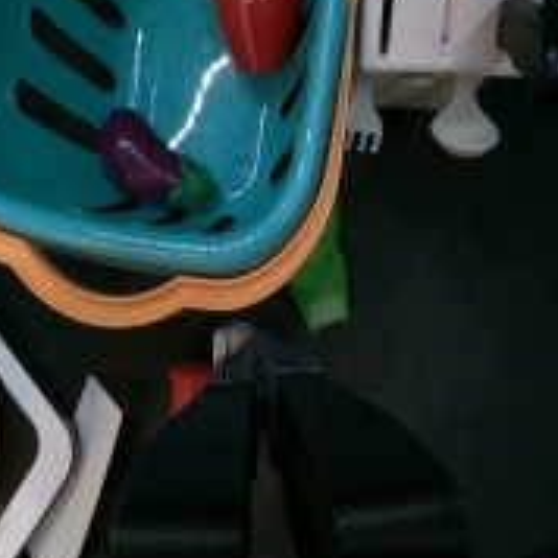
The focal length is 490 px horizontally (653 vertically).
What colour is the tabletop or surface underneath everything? The surface underneath is black.
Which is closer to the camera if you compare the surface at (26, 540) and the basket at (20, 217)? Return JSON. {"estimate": "basket at (20, 217)"}
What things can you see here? I can see a blue basket with an orange rim holding a toy eggplant and a red item, a white fork and spoon, a green object, a small red object, some white pieces and a dark gripper.
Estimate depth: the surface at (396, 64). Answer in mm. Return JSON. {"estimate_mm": 228}
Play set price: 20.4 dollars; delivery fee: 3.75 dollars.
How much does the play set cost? The play set costs 20.4 dollars.
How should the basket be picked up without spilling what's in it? Grip the rim and keep it level.
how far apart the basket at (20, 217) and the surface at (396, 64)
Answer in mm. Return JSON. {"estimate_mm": 186}
